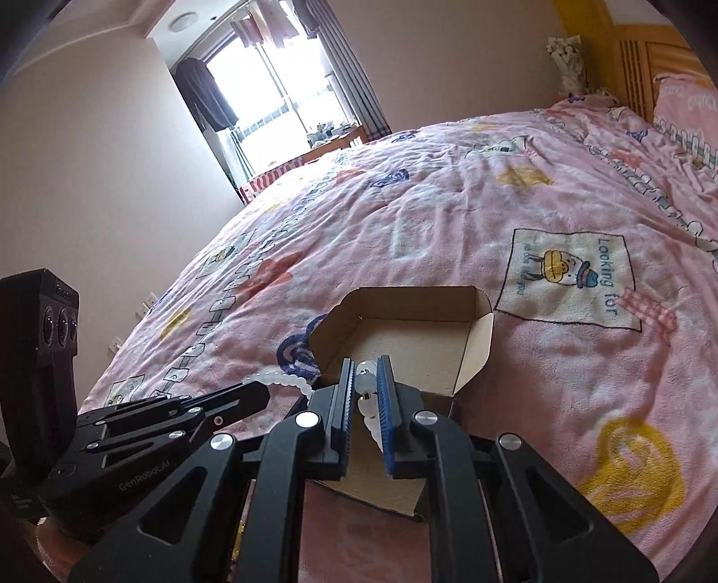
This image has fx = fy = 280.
### Depth check: which is nearer the camera, the surface at <435, 99> or the surface at <576, 367>?
surface at <576, 367>

### Is the surface at <185, 421> in excess of 0.2 m from the lens?
no

### Which is the closer of the two, the surface at <258, 240> or the surface at <425, 511>?
surface at <425, 511>

### Would you say the surface at <338, 505> or the surface at <272, 96> is farther from the camera?
surface at <272, 96>

